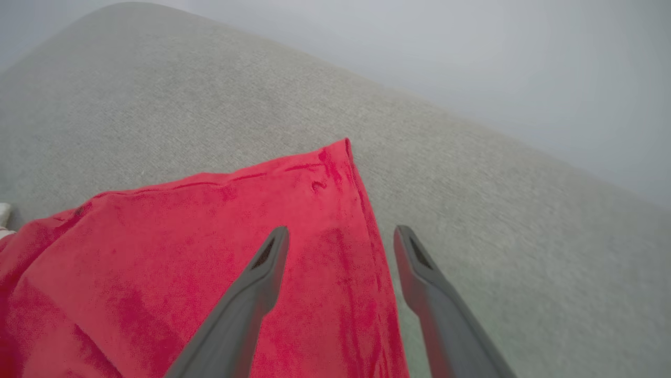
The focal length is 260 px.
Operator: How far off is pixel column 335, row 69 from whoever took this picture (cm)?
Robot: Somewhere near 29.8 cm.
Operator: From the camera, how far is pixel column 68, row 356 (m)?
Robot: Approximately 0.142 m.
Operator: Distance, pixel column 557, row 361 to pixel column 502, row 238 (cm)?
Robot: ~8.1 cm
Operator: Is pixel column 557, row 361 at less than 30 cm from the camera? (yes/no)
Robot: yes
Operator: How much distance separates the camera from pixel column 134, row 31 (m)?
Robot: Pixel column 134, row 31 sits about 0.351 m away.
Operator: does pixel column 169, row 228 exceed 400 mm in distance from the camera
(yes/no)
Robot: no
